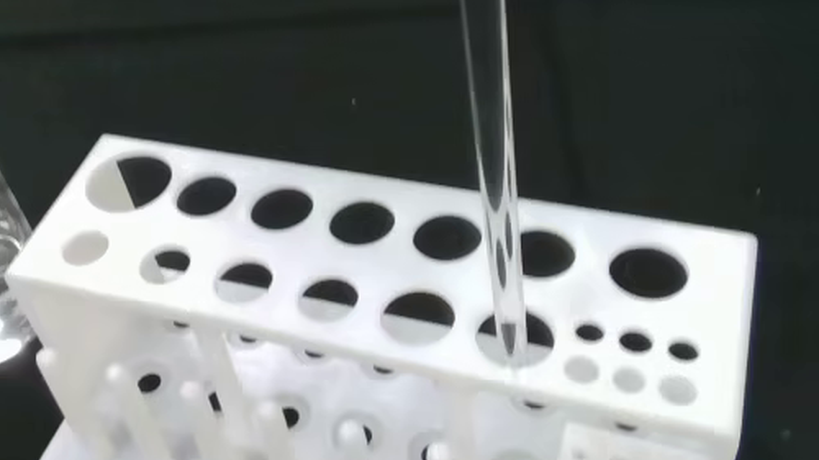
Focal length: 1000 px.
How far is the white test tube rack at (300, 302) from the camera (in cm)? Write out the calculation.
True size ≈ 22.7 cm
Edge pixels: (31, 321), (738, 430)
Size in pixels = sqrt((738 - 31)^2 + (430 - 321)^2) = 715 px
Depth = focal length * true size / size in pixels = 1000 * 22.7 / 715 = 31.7 cm
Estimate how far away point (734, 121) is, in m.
0.462
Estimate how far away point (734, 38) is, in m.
0.503
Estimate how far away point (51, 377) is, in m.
0.337
